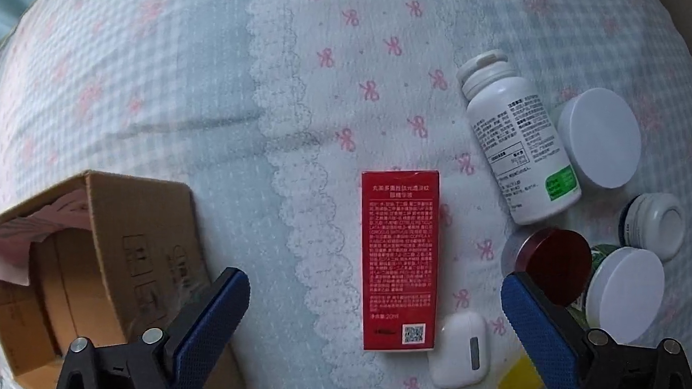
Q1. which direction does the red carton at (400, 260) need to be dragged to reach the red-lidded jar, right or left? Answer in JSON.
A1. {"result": "right"}

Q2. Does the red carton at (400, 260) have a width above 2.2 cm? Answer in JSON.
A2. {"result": true}

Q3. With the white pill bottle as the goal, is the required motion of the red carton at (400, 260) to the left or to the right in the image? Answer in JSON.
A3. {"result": "right"}

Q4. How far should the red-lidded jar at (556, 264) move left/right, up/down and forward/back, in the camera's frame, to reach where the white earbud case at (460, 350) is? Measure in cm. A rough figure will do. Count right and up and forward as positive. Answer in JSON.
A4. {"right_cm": -5, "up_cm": -6, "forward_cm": 2}

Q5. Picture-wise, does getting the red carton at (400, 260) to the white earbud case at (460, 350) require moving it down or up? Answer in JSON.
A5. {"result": "down"}

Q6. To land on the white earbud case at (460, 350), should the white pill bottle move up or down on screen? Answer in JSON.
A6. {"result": "down"}

